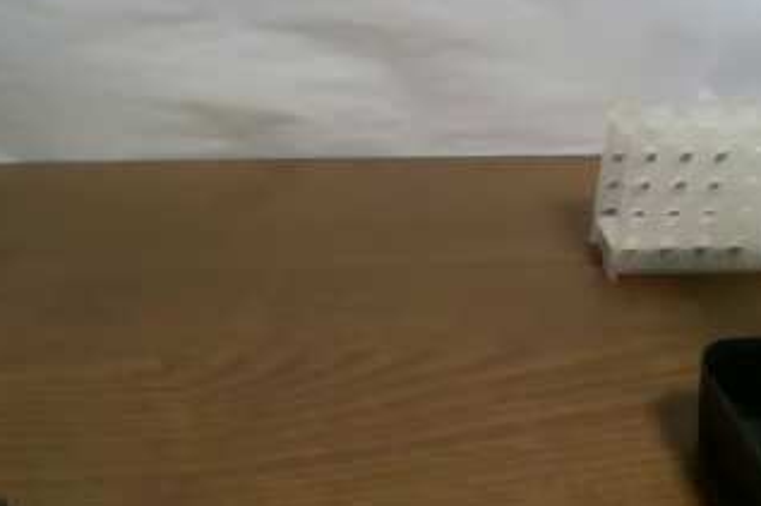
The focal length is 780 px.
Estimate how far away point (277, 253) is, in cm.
51.0
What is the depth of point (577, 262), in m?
0.50
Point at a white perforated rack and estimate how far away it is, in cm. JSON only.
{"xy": [742, 188], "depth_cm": 45.7}
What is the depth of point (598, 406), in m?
0.38
